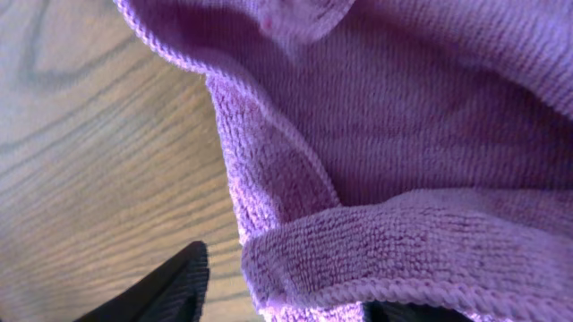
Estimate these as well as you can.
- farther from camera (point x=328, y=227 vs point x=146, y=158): point x=146, y=158
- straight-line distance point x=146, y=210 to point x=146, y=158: 3.3cm
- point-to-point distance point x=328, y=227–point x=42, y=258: 26.8cm
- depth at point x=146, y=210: 17.6cm
